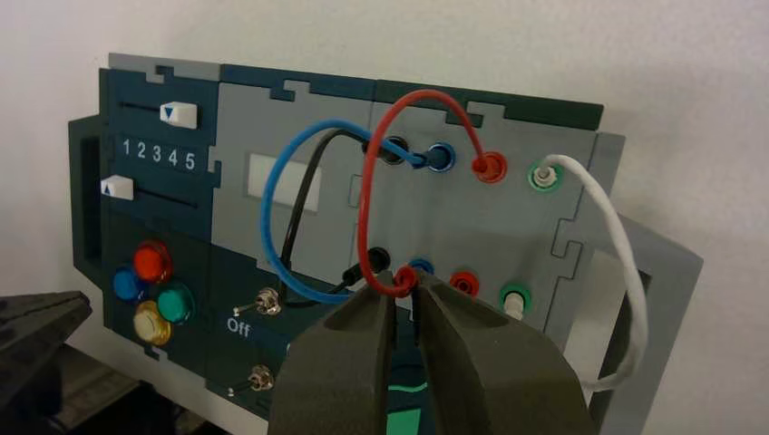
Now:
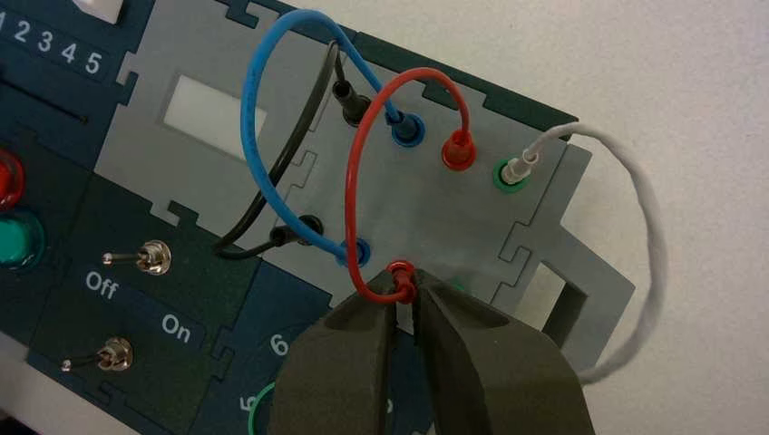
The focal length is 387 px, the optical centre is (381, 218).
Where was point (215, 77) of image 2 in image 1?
[275, 149]
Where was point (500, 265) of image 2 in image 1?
[554, 262]
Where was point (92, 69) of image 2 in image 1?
[190, 166]
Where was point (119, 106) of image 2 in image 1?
[214, 189]
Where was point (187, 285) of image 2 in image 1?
[297, 318]
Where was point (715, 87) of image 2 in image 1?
out of view
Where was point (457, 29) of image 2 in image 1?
[479, 22]
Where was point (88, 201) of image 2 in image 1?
[213, 266]
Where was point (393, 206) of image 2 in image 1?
[443, 226]
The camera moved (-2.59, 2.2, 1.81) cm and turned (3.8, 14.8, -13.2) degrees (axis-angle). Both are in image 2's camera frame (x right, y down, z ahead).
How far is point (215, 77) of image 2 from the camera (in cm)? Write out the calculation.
In image 1: (275, 149)
Lens distortion: small
Without the rotation = (275, 149) rotated by (-3.8, -14.8, 13.2) degrees = (178, 133)
Shift in y = 133 - 77 = 56 px
Pixels from centre = 133 - 218 = -85 px
Depth = (focal length * move down - pixels from centre * move ahead) / shift = (387 * 2.2 - (-85) * 1.81) / 56 = (851.4 - (-153.85)) / 56 = 1005.25 / 56 = 18.0 cm
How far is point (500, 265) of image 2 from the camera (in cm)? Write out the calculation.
In image 1: (554, 262)
Lens distortion: small
Without the rotation = (554, 262) rotated by (-3.8, -14.8, 13.2) degrees = (430, 309)
Shift in x = 430 - 500 = -70 px
Pixels from centre = 430 - 381 = 49 px
Depth = (focal length * move right - pixels from centre * move ahead) / shift = (387 * (-2.59) - 49 * 1.81) / (-70) = (-1002.33 - 88.69) / (-70) = -1091.02 / (-70) = 15.6 cm
